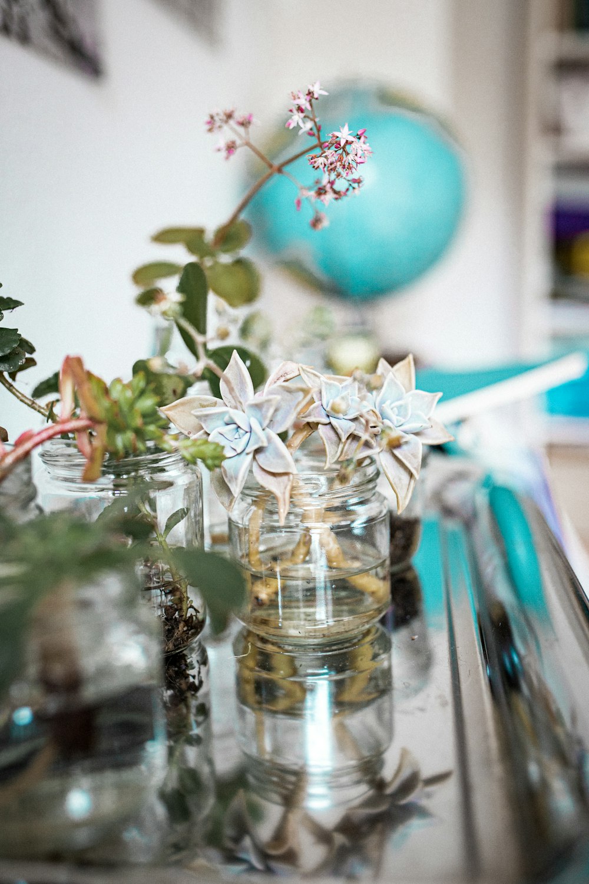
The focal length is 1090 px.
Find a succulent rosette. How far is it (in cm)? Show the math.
Pixel: (245, 431)
Endpoints: (224, 373), (282, 520)
Apparent span = √((282 - 224)² + (520 - 373)²) = 158 px
Real span ≈ 6.8 cm
Distance = focal length × real span / apparent span = 1090 × 6.8 / 158 = 46.9 cm
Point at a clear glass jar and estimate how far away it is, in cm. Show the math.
Pixel: (161, 507)
Endpoints: (69, 439), (203, 622)
Apparent span = √((203 - 69)² + (622 - 439)²) = 227 px
Real span ≈ 10.6 cm
Distance = focal length × real span / apparent span = 1090 × 10.6 / 227 = 50.9 cm
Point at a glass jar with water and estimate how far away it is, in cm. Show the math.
Pixel: (314, 554)
Endpoints: (295, 643), (336, 466)
Apparent span = √((336 - 295)² + (643 - 466)²) = 182 px
Real span ≈ 8.6 cm
Distance = focal length × real span / apparent span = 1090 × 8.6 / 182 = 51.5 cm
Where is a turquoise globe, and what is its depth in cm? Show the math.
Pixel: (383, 201)
Endpoints: (304, 276), (438, 120)
Apparent span = √((438 - 304)² + (276 - 120)²) = 206 px
Real span ≈ 23.7 cm
Distance = focal length × real span / apparent span = 1090 × 23.7 / 206 = 125.4 cm
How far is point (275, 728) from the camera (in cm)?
46.6
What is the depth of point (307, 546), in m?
0.507
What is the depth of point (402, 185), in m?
1.224
